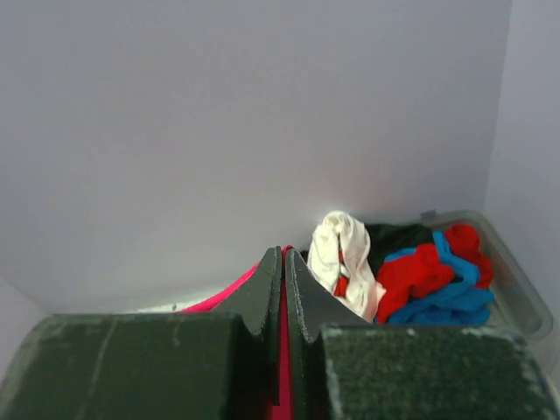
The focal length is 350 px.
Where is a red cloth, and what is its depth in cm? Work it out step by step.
Pixel: (464, 240)
Edges: (455, 224), (487, 287)
Apparent span = sqrt((487 - 455)^2 + (287 - 224)^2) = 71 px
Actual span ≈ 14.8 cm
Distance from the camera = focal length * actual span / apparent span = 350 * 14.8 / 71 = 73.0 cm
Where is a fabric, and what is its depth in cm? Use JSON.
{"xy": [389, 238], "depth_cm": 74.8}
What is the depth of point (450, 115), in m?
0.62
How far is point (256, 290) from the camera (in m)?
0.10
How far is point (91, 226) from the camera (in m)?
0.78
